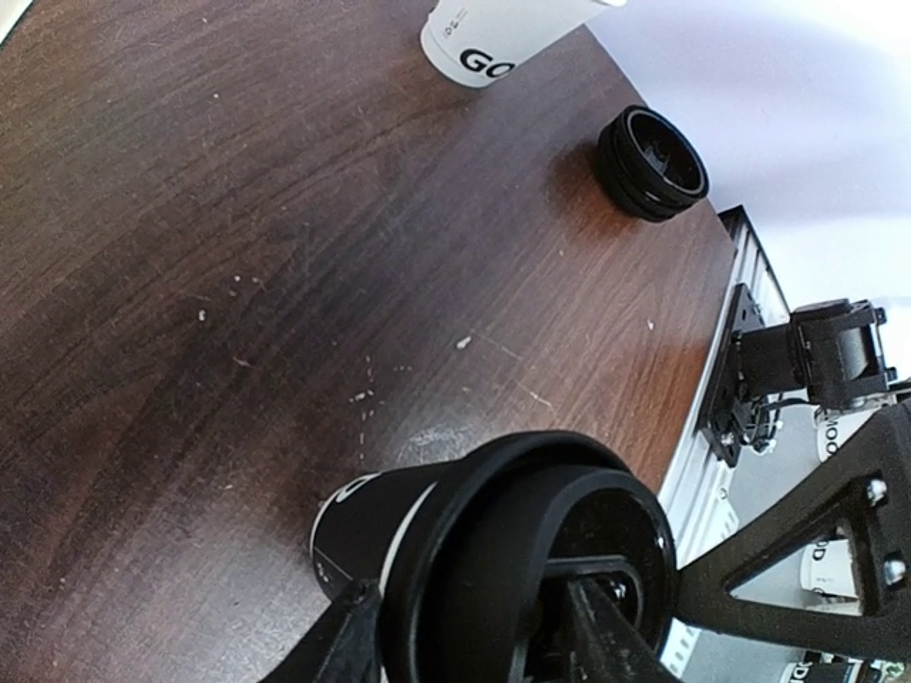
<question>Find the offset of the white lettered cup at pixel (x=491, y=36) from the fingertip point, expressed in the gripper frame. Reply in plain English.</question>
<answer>The move is 0.010 meters to the right, 0.157 meters up and 0.222 meters forward.</answer>
